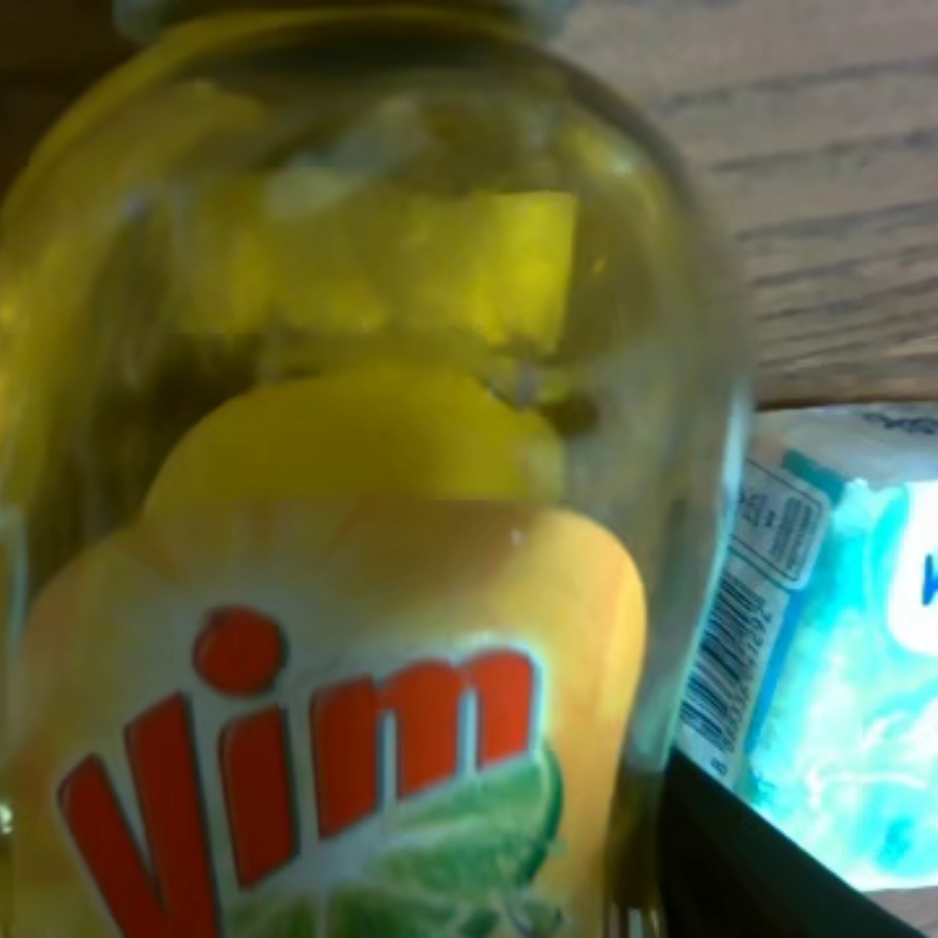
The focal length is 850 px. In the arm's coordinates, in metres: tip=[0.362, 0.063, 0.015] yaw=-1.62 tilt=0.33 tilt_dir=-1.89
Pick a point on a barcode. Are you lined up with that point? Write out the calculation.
Barcode: at (723, 678)
Going straight down, the gripper lands at: (307, 661)
Offset right in the image ≈ 0.053 m
Offset up in the image ≈ -0.003 m
Image right, in the arm's axes = (cos(yaw), sin(yaw)) = (cos(-1.62), sin(-1.62)) = (-0.049, -0.999)
Image up, in the arm's axes = (-sin(yaw), cos(yaw)) = (0.999, -0.049)
Move = offset right · image right + offset up · image up = 0.053 · (-0.049, -0.999) + (-0.003) · (0.999, -0.049) = (-0.006, -0.053) m
Target = tip + move = (0.362, 0.063) + (-0.006, -0.053) = (0.356, 0.010) m
Distance to move = √((-0.006)² + (-0.053)²) = 0.053 m
Lined up (within 0.02 m)? 0.053 ≥ 0.02, so no
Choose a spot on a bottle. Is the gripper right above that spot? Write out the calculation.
Bottle: at (347, 392)
Going straight down, the gripper lands at: (307, 661)
Offset right in the image ≈ -0.003 m
Offset up in the image ≈ 0.051 m
Image right, in the arm's axes = (cos(yaw), sin(yaw)) = (cos(-1.62), sin(-1.62)) = (-0.049, -0.999)
Image up, in the arm's axes = (-sin(yaw), cos(yaw)) = (0.999, -0.049)
Move = offset right · image right + offset up · image up = -0.003 · (-0.049, -0.999) + 0.051 · (0.999, -0.049) = (0.051, 0.000) m
Target = tip + move = (0.362, 0.063) + (0.051, 0.000) = (0.413, 0.063) m
Distance to move = √(0.051² + 0.000²) = 0.051 m
Lined up (within 0.02 m)? 0.051 ≥ 0.02, so no
